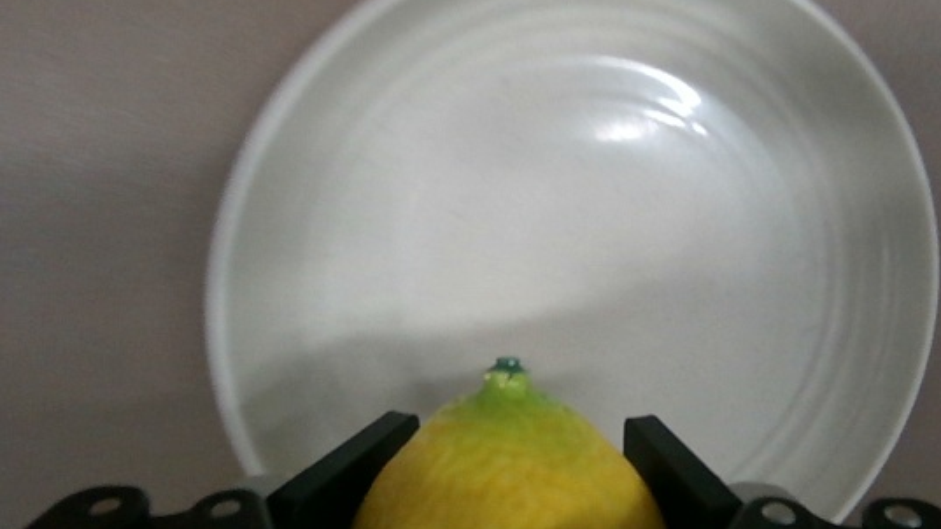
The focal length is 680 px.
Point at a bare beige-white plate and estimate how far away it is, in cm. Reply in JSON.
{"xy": [570, 205], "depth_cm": 18.8}
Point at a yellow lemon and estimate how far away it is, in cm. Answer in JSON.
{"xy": [505, 512], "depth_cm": 9.7}
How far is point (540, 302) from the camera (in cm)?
18.9
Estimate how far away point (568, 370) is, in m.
0.192
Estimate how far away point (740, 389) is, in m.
0.202
